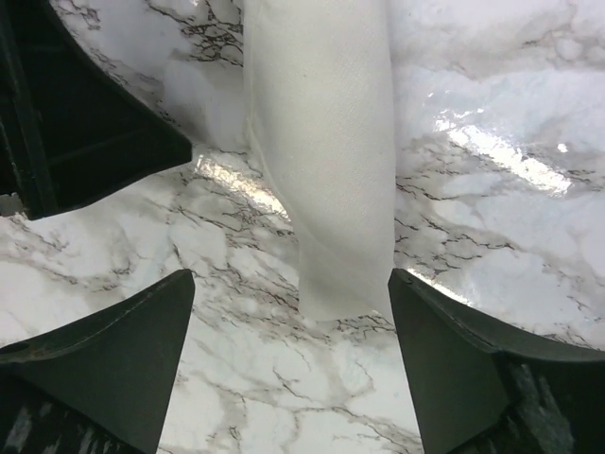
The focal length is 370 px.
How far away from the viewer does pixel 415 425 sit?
0.25 metres

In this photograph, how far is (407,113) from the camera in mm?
194

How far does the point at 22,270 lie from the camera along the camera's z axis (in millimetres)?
292

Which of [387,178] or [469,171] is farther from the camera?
[469,171]

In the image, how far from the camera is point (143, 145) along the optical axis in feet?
0.59

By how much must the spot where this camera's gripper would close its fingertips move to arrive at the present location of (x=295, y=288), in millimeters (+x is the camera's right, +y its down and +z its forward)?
(0, 18, 91)

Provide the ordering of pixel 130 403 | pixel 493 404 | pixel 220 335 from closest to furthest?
pixel 493 404 → pixel 130 403 → pixel 220 335

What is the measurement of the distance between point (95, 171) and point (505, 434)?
177 millimetres

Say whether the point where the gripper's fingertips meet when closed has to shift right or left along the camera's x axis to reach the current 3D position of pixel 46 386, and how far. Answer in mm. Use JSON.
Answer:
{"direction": "left", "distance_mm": 40}

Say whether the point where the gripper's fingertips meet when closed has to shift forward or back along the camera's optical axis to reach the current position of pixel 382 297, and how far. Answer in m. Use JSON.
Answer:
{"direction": "forward", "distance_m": 0.032}

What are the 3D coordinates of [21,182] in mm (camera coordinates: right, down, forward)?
(-104, -17, 134)

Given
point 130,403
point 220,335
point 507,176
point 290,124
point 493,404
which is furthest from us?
point 220,335

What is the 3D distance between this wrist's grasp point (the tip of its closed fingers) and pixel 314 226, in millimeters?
32

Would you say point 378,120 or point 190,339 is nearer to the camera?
point 378,120

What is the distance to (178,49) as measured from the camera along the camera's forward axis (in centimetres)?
21.2

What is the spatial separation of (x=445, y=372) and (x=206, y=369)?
22.8 cm

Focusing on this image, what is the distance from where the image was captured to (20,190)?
0.14 m

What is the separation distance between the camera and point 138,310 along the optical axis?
0.331 feet

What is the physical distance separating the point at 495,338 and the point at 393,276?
6.5 cm

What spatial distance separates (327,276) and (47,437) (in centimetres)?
12.8

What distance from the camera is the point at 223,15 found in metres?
0.20

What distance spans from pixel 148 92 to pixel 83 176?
85mm

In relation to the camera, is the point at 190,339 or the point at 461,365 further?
the point at 190,339

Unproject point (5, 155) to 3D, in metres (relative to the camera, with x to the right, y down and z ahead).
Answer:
(-0.105, -0.026, 0.128)

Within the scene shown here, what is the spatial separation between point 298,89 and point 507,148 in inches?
4.41

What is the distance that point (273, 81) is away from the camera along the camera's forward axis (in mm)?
162

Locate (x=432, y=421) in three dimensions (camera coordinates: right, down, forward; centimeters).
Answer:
(3.5, 5.3, 10.1)
